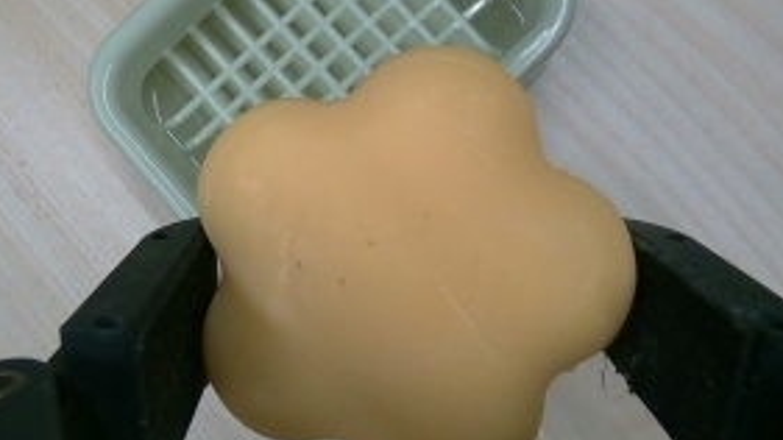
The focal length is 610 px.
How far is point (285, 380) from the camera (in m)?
0.075
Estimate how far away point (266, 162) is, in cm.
7.3
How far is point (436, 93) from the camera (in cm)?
7.2
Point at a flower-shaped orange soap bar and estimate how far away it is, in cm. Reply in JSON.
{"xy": [427, 263], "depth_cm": 7.1}
